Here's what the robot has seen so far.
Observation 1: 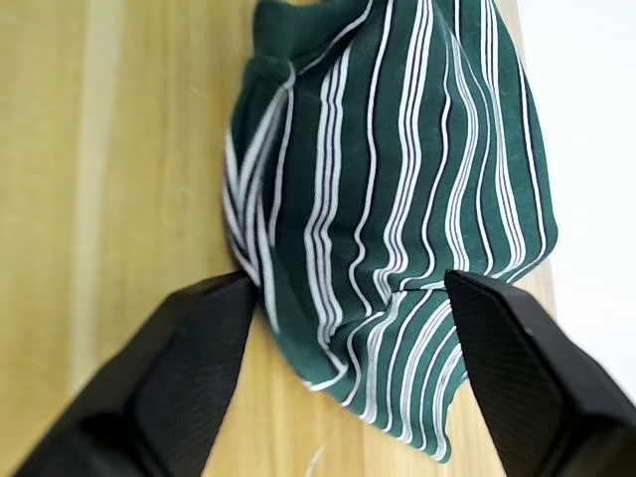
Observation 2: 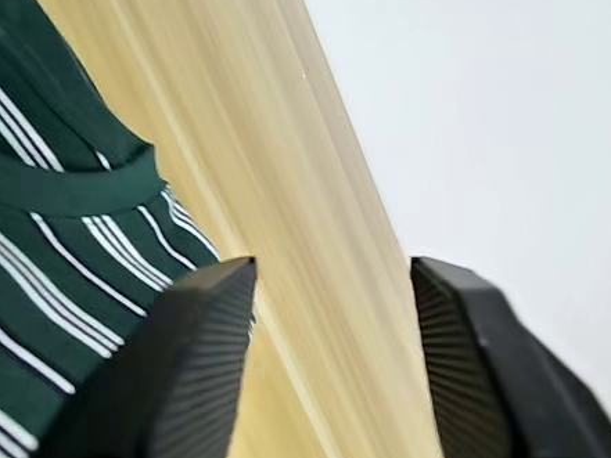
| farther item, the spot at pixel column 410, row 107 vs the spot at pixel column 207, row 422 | spot at pixel column 410, row 107 |
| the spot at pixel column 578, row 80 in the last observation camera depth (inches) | 17.7 |
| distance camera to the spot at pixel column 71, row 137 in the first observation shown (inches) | 3.4 |
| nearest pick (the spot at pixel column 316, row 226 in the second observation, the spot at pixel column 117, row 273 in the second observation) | spot at pixel column 117, row 273 in the second observation |
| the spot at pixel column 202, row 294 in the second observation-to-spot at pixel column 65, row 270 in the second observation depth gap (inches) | 4.1 |
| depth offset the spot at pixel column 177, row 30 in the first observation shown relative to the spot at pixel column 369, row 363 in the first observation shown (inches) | -2.0 |
